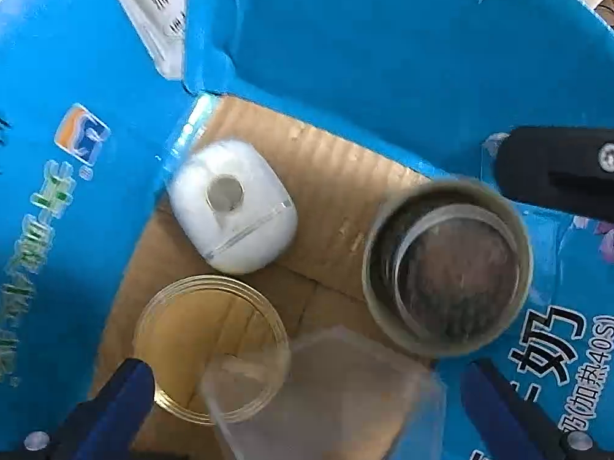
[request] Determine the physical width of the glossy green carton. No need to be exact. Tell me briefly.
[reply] I don't see any glossy green carton in this image.
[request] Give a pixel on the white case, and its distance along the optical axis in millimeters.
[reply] 236,207, 148 mm
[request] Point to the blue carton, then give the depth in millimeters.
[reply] 364,18, 129 mm
